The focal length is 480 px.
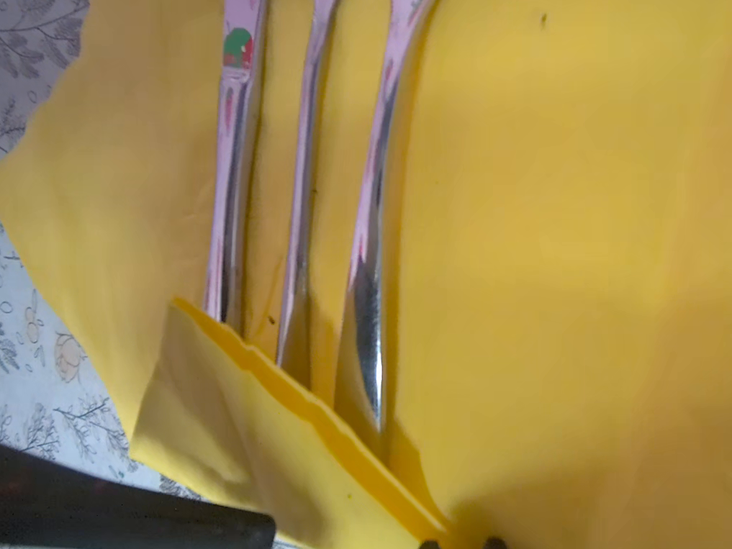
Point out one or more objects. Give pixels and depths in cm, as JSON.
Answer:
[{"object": "utensils", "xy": [306, 173], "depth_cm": 11.6}, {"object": "paper napkin", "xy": [676, 248], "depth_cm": 6.7}]

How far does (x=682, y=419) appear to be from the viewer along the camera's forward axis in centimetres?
6.8

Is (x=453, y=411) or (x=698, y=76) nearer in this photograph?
(x=698, y=76)

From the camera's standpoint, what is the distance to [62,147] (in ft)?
0.592

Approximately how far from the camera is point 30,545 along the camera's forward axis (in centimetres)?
8.8

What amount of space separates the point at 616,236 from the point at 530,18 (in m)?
0.039

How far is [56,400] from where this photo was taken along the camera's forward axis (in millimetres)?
208

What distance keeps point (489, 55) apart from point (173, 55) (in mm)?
96

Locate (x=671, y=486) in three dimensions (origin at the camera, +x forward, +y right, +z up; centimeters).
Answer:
(7.0, 4.9, -3.2)

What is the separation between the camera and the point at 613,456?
0.241 ft

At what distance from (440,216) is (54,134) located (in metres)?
0.147

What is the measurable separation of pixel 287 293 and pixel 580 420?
73mm

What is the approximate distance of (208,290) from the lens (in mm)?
140

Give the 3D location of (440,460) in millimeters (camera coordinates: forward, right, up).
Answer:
(96, 16, -35)

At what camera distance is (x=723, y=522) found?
6.6 cm

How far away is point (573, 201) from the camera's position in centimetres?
7.7

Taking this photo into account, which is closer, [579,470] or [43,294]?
[579,470]
